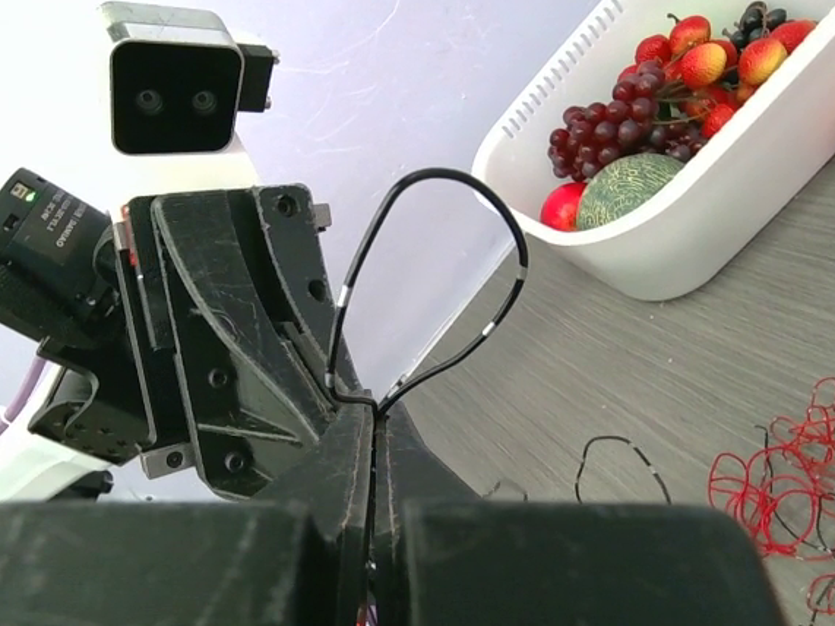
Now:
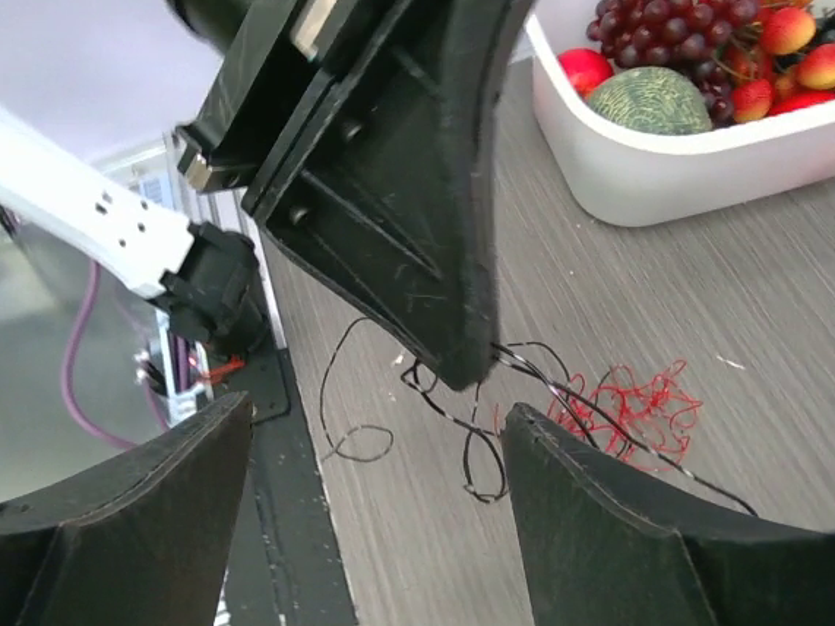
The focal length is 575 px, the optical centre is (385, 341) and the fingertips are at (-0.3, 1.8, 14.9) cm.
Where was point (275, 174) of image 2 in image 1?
[194, 440]
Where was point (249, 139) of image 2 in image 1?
[175, 424]
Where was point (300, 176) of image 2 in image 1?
[202, 430]
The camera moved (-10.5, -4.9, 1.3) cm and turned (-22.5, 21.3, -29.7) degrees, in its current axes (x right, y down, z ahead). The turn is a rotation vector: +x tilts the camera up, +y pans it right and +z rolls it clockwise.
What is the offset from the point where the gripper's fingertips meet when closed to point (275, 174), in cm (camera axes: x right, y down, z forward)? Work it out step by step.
Same point in image 1: (194, 440)
Lens distortion: small
Corrected for the turn = (194, 440) rotated by (22.5, -21.3, 29.7) degrees = (-69, 5)
Shift in x = -69 − 275 = -344 px
Pixels from centre = -69 − 385 = -454 px
Depth = (focal length × move right − pixels from centre × move ahead) ÷ shift = (575 × (-10.5) − (-454) × 1.3) ÷ (-344) = (-6037.5 − (-590.2)) ÷ (-344) = -5447.3 ÷ (-344) = 15.8 cm
Right of the camera = (x − centre x) × depth ÷ focal length = (275 − 385) × 15.8 ÷ 575 = -3.0 cm
Down from the camera = (y − centre y) × depth ÷ focal length = (174 − 341) × 15.8 ÷ 575 = -4.6 cm
From the fingertips = (right, down, depth) − fingertips = (-3.0, -4.6, 15.8) − (-0.3, 1.8, 14.9) = (-2.7, -6.4, 0.9) cm
Is that point where the fingertips would close? no
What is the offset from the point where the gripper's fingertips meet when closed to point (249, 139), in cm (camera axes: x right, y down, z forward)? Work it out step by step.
Same point in image 1: (175, 424)
Lens distortion: small
Corrected for the turn = (175, 424) rotated by (22.5, -21.3, 29.7) degrees = (-92, -32)
Shift in x = -92 − 249 = -341 px
Pixels from centre = -92 − 385 = -477 px
Depth = (focal length × move right − pixels from centre × move ahead) ÷ shift = (575 × (-10.5) − (-477) × 1.3) ÷ (-341) = (-6037.5 − (-620.1)) ÷ (-341) = -5417.4 ÷ (-341) = 15.9 cm
Right of the camera = (x − centre x) × depth ÷ focal length = (249 − 385) × 15.9 ÷ 575 = -3.8 cm
Down from the camera = (y − centre y) × depth ÷ focal length = (139 − 341) × 15.9 ÷ 575 = -5.6 cm
From the fingertips = (right, down, depth) − fingertips = (-3.8, -5.6, 15.9) − (-0.3, 1.8, 14.9) = (-3.5, -7.4, 1.0) cm
Is that point where the fingertips would close? no
